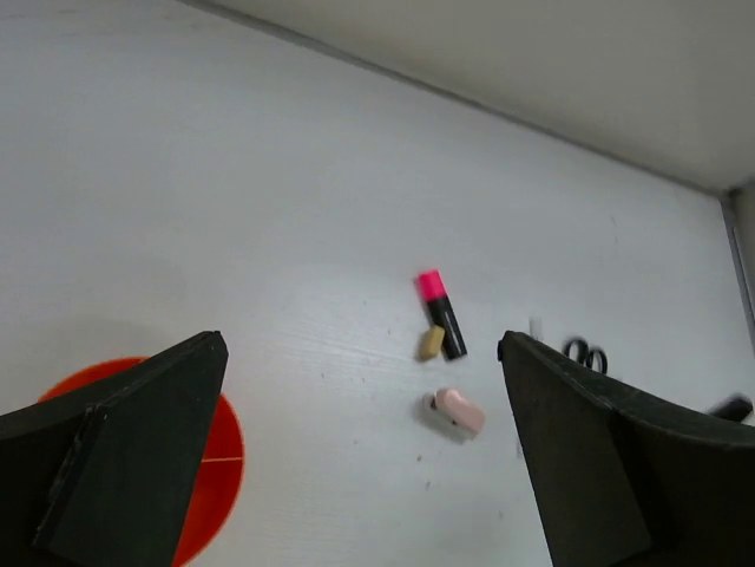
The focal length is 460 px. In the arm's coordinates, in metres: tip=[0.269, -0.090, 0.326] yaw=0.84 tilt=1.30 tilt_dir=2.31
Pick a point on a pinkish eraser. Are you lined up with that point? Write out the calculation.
Pinkish eraser: at (452, 402)
Spot straight below the gripper: (255, 433)
Offset right in the image: about 0.190 m
Offset up in the image: about 0.034 m
Image right, in the arm's axes = (cos(yaw), sin(yaw)) = (cos(0.84), sin(0.84)) = (0.667, 0.745)
Image up, in the arm's axes = (-sin(yaw), cos(yaw)) = (-0.745, 0.667)
Move = offset right * image right + offset up * image up = 0.190 * (0.667, 0.745) + 0.034 * (-0.745, 0.667) = (0.101, 0.164) m
Goal = tip + move = (0.269, -0.090) + (0.101, 0.164) = (0.370, 0.074) m
Length of the move = sqrt(0.101^2 + 0.164^2) = 0.193 m
Lined up (within 0.02 m)? 0.193 >= 0.02, so no
